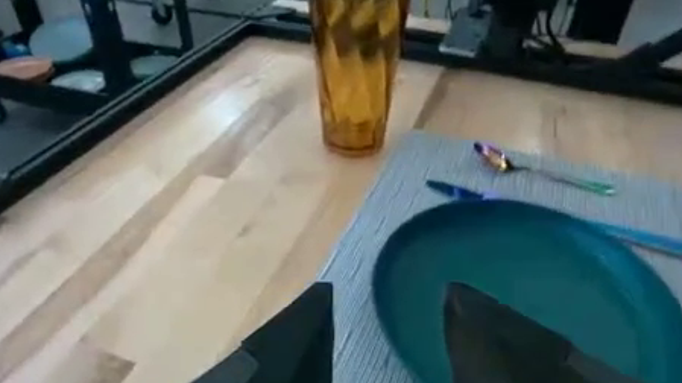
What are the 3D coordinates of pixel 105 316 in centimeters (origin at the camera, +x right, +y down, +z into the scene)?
(-16.6, 8.9, 34.3)

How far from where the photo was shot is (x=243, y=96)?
0.632 m

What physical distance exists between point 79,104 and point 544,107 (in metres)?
2.023

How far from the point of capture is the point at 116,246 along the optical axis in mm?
401

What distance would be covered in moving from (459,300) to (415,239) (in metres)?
0.294

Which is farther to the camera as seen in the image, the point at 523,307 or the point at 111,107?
the point at 111,107

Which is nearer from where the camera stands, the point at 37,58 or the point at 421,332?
the point at 421,332

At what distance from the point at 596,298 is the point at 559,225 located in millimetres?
67

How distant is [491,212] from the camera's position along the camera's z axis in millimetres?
412

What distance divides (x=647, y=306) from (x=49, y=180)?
20.55 inches

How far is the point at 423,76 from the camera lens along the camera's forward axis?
69.7cm

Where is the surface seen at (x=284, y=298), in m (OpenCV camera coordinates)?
(-0.042, 0.080, 0.362)

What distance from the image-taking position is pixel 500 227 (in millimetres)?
411

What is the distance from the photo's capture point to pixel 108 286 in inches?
14.43

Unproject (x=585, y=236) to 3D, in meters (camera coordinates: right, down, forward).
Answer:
(0.195, 0.036, 0.389)

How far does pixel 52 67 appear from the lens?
2331 millimetres

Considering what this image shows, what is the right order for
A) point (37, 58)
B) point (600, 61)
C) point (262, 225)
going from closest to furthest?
point (262, 225), point (600, 61), point (37, 58)

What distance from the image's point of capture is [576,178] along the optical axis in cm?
50.1

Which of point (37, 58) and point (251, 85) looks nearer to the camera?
point (251, 85)

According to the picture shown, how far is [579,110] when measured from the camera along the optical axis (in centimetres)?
63.0

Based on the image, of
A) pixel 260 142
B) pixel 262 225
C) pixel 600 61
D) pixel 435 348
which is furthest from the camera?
pixel 600 61

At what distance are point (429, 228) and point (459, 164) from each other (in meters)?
0.146

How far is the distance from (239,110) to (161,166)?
138 millimetres
